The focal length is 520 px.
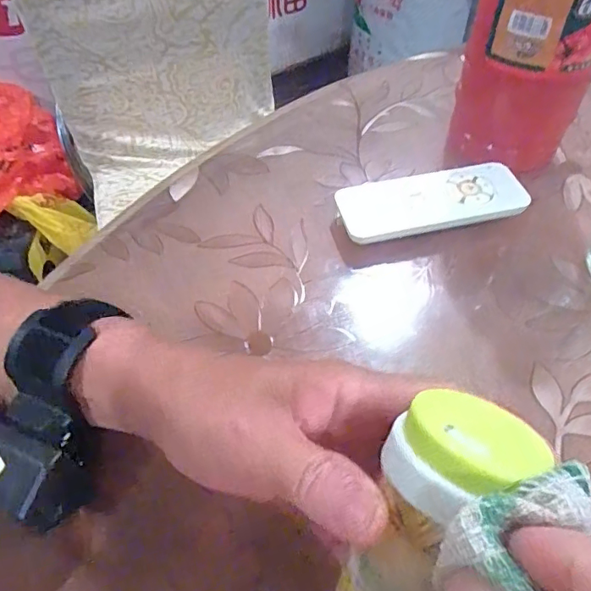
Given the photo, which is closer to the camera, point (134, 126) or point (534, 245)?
point (534, 245)

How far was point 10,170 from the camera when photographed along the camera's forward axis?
3.388ft

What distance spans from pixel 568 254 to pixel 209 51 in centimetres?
74.3

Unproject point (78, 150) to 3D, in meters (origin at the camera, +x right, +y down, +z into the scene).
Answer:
(-0.397, -0.266, 0.946)

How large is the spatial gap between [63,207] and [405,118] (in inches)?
34.58

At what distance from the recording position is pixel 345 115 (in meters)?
0.450

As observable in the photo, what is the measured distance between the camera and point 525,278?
33.8 cm

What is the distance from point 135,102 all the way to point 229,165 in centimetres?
59.8

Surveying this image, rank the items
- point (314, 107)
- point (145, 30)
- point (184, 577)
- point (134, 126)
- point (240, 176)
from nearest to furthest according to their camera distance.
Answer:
1. point (184, 577)
2. point (240, 176)
3. point (314, 107)
4. point (145, 30)
5. point (134, 126)

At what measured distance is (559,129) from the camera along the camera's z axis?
1.250 ft

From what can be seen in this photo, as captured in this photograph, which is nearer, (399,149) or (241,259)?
(241,259)

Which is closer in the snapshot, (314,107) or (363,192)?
(363,192)

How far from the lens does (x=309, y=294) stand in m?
0.336

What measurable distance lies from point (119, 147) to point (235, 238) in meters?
0.685

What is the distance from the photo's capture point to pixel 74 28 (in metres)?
0.803

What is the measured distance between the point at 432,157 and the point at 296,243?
14.6 cm

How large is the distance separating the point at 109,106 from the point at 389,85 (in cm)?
59.4

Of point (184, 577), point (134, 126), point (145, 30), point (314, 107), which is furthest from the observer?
point (134, 126)

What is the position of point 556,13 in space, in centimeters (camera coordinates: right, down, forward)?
(15.6, -16.8, 30.8)

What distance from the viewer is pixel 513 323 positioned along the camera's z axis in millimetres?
316

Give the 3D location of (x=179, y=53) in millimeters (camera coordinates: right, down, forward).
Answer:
(-199, -414, 884)

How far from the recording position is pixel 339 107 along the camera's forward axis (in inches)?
18.02

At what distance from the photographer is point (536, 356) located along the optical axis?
0.302 meters
